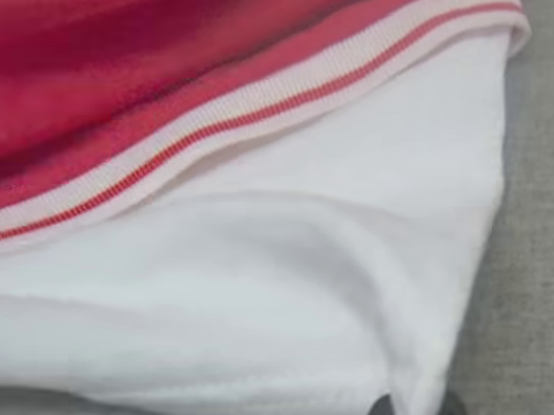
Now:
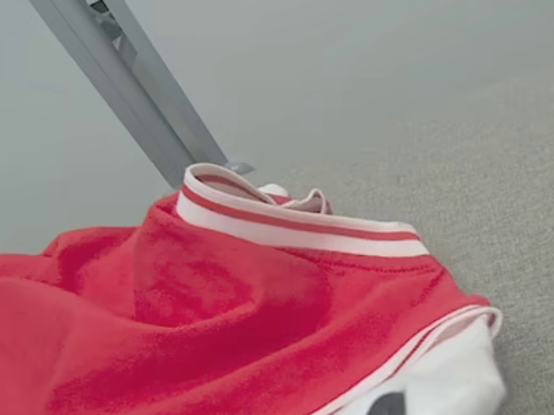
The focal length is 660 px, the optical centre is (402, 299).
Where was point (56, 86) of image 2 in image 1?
out of view
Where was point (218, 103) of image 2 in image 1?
out of view
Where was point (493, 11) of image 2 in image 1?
out of view
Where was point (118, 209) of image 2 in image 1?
out of view
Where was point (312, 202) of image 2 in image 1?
out of view
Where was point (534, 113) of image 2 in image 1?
out of view
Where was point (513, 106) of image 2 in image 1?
out of view
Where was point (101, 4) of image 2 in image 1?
out of view
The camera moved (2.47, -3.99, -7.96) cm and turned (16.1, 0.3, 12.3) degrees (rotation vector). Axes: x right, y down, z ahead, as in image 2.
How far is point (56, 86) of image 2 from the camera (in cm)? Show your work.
Same point in image 1: out of view, so can't triangulate
Depth by eye: about 64.6 cm
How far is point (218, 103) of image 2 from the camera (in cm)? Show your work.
Same point in image 1: out of view, so can't triangulate
Depth by eye: about 67.8 cm
